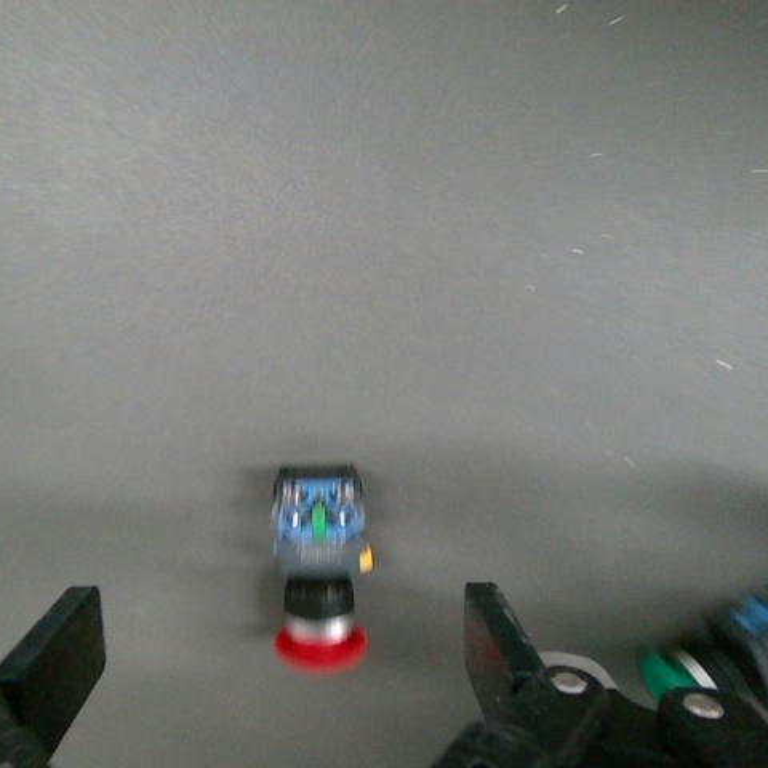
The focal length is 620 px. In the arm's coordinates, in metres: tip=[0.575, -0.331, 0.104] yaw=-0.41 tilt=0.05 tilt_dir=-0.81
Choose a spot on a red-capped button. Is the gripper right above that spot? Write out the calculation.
Red-capped button: pixel (320, 560)
Where the gripper would land: (289, 524)
Offset right in the image ≈ 0.012 m
Offset up in the image ≈ -0.015 m
Image right, in the arm's axes = (cos(yaw), sin(yaw)) = (cos(-0.41), sin(-0.41)) = (0.917, -0.399)
Image up, in the arm's axes = (-sin(yaw), cos(yaw)) = (0.399, 0.917)
Move = offset right × image right + offset up × image up = 0.012 × (0.917, -0.399) + (-0.015) × (0.399, 0.917) = (0.005, -0.019) m
New position = tip + move = (0.575, -0.331) + (0.005, -0.019) = (0.580, -0.350) m
Length of the move = √(0.005² + (-0.019)²) = 0.01965 m
Lined up (within 0.02 m)? 0.01965 < 0.02, so yes
